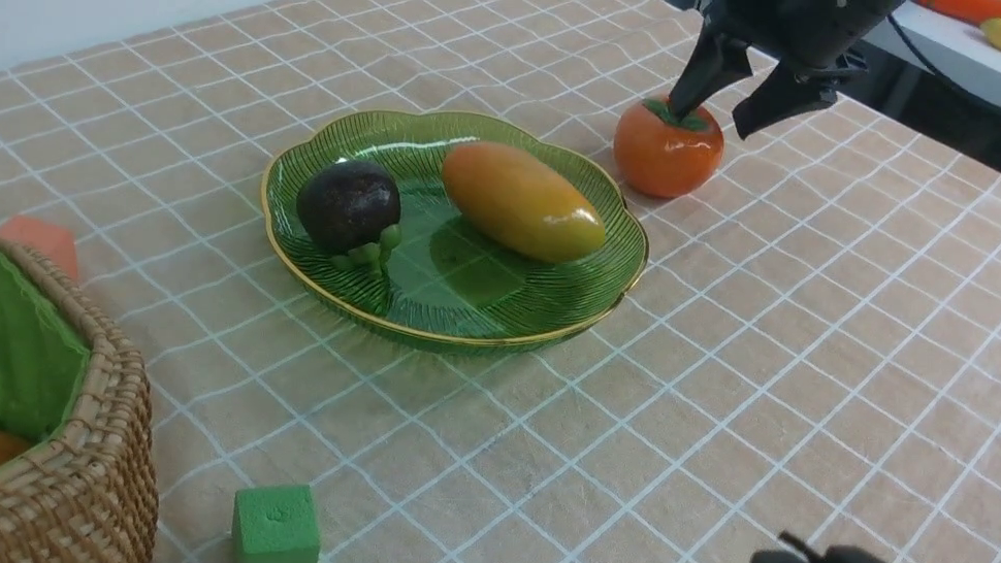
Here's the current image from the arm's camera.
(1) Moving the persimmon near x=667, y=147 and the rough green foam cube near x=277, y=532 only sideways so that one eclipses the other as seen from the camera, which gets eclipsed, the persimmon near x=667, y=147 or the rough green foam cube near x=277, y=532?
Solution: the persimmon
(2) Which way, leftward or rightward in the camera's view, must the rough green foam cube near x=277, y=532 be slid to knock into the persimmon near x=667, y=147?
Solution: rightward
(3) If a point cloud filter discards everything nearer than a cutoff distance, which of the persimmon near x=667, y=147 or the rough green foam cube near x=277, y=532 could survive while the other is cut?
Solution: the persimmon
(4) In a horizontally flipped copy of this image, which side of the persimmon near x=667, y=147 would the rough green foam cube near x=277, y=532 be on, left or right?
Solution: right
(5) Cropping away the lower part of the picture bit by bit, which of the rough green foam cube near x=277, y=532 or the yellow-orange oblong mango near x=519, y=202 is the last to remain?
Solution: the yellow-orange oblong mango
